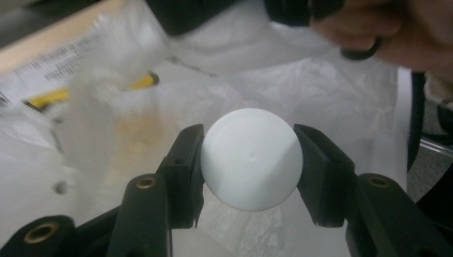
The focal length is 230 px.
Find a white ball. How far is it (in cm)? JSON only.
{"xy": [252, 157], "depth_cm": 7.7}
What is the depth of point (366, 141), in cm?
27.8
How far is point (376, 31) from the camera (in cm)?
12.7
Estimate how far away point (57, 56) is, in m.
0.293
